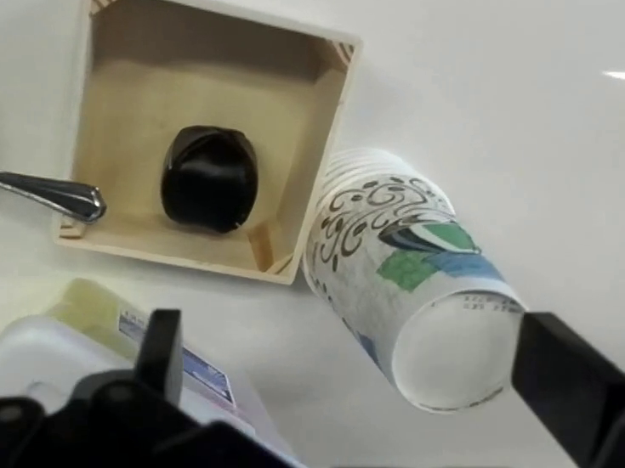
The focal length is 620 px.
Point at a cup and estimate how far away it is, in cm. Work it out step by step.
Pixel: (411, 285)
Endpoints: (350, 330), (466, 232)
Span in the image = √((466 − 350)² + (330 − 232)²) = 152 px
True span ≈ 6.6 cm
Depth = focal length × true span / span in the image = 620 × 6.6 / 152 = 26.9 cm
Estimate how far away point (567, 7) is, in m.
0.358
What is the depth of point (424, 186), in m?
0.325
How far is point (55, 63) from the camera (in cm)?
34.8
